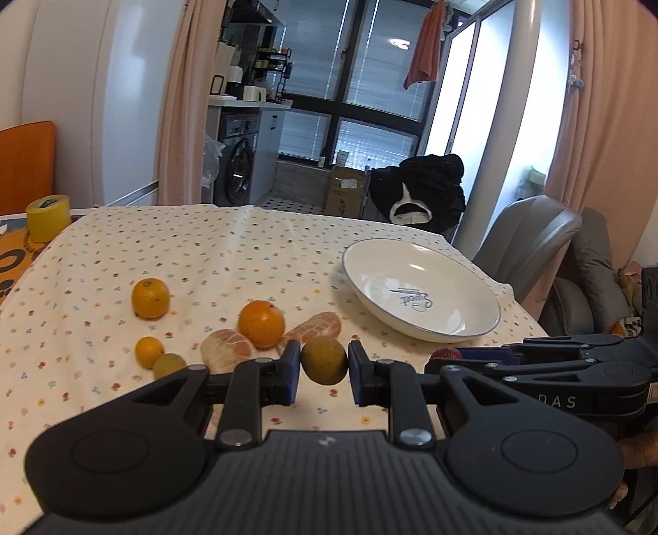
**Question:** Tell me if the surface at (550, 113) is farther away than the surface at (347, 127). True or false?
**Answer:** False

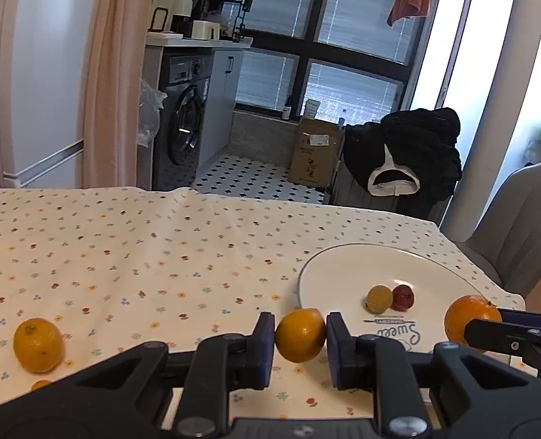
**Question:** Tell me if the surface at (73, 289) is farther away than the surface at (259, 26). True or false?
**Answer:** False

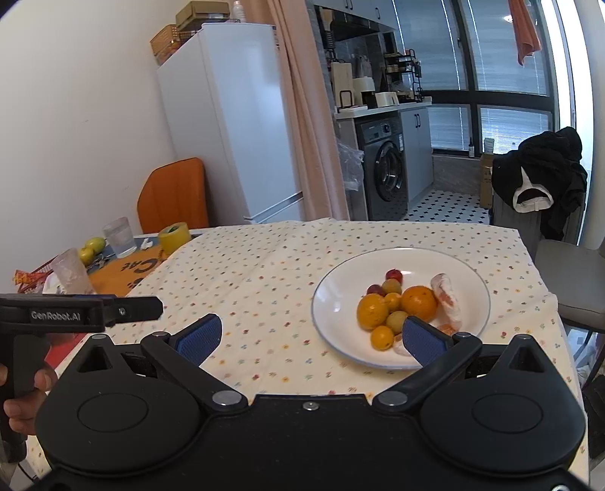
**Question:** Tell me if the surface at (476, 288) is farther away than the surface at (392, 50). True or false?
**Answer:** False

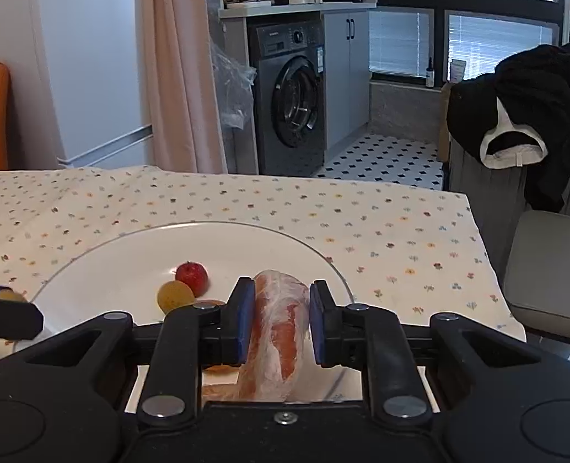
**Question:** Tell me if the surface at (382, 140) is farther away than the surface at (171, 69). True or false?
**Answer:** True

